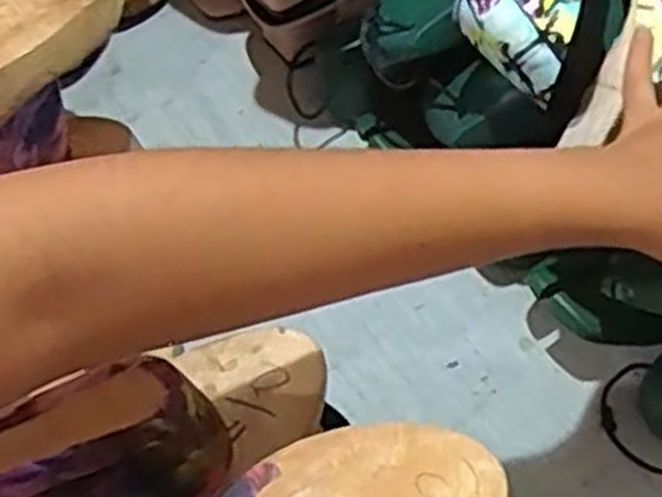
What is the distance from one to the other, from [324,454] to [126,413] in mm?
75

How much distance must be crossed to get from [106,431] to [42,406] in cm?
2.6

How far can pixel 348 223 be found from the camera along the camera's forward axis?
0.316 m

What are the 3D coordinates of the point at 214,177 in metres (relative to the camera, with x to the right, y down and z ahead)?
(-0.037, -0.023, 0.306)

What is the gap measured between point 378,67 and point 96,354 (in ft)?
1.033

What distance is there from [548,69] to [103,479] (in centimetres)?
28.0

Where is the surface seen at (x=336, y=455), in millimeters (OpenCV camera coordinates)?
(3, 76, 353)

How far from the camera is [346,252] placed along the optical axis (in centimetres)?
31.7

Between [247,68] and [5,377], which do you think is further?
[247,68]

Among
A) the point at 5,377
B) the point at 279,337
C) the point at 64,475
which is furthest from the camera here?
the point at 279,337

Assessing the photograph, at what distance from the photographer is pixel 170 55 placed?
72.6cm

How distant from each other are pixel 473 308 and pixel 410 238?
287 mm

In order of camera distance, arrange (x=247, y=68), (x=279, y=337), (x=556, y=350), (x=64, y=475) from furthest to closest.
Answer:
(x=247, y=68) > (x=556, y=350) > (x=279, y=337) > (x=64, y=475)

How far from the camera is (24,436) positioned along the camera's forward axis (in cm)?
35.4

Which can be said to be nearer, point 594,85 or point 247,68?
point 594,85

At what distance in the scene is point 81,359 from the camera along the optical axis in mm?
311

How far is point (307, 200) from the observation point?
0.314 meters

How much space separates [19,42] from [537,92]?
0.254 m

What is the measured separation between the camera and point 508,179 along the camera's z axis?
0.336 m

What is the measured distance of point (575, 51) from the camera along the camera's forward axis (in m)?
0.457

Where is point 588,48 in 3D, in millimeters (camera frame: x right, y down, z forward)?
(131, -102, 458)

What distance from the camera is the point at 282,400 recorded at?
44.9 centimetres
